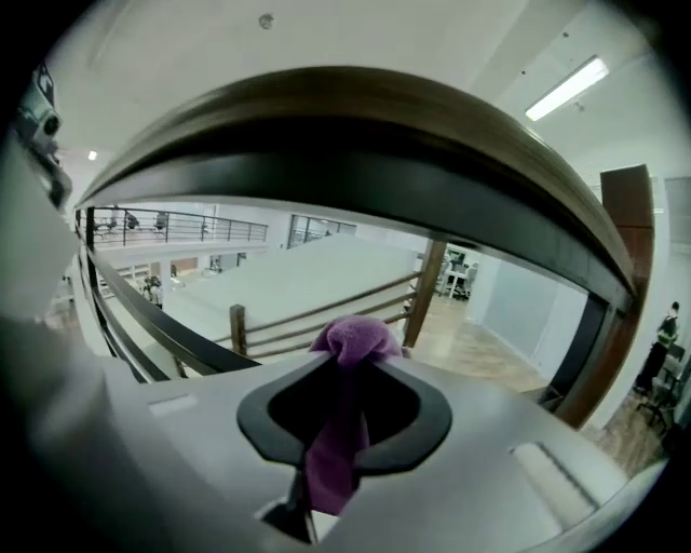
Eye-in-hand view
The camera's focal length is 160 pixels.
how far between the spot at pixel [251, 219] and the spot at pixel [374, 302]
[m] ~6.966m
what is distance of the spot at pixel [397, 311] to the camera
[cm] ~152.2cm
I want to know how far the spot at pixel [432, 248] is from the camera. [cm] ~130.9cm
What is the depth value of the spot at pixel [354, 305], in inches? ~60.7in
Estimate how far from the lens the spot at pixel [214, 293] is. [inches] ~69.8in
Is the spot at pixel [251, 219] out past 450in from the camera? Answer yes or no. no
